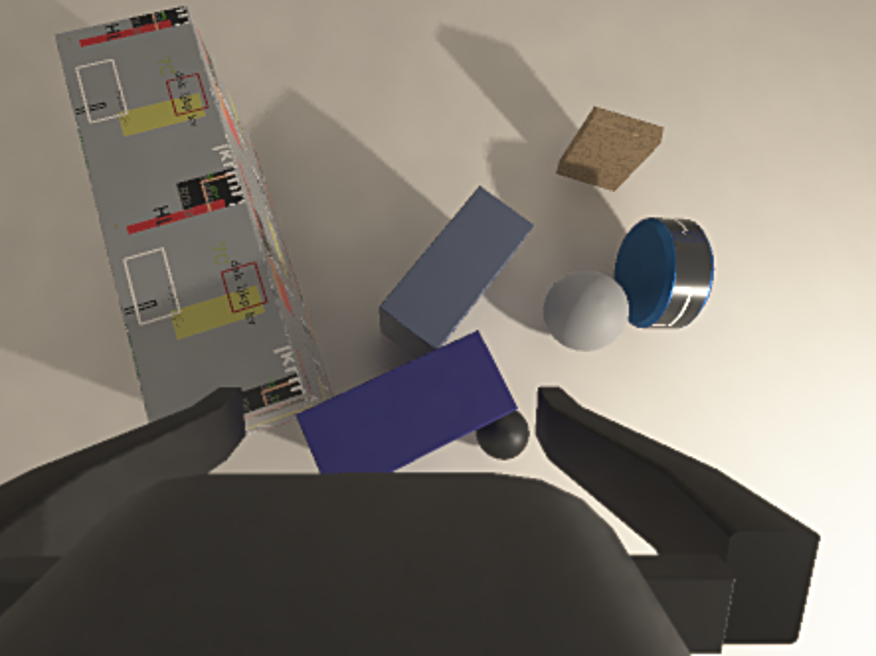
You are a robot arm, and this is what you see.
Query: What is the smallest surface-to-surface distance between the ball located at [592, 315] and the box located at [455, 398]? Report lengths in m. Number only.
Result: 0.09
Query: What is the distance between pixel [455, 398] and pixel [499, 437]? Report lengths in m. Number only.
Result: 0.14
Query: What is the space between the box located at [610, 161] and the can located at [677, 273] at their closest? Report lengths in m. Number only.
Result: 0.05
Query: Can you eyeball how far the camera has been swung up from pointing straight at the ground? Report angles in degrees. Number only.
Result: 13
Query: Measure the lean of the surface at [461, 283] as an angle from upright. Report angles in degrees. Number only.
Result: 90
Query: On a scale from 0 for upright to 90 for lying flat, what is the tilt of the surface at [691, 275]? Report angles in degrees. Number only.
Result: 70
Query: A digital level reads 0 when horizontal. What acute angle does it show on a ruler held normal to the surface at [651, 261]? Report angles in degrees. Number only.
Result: 0
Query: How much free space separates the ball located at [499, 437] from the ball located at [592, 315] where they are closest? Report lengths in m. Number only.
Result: 0.06
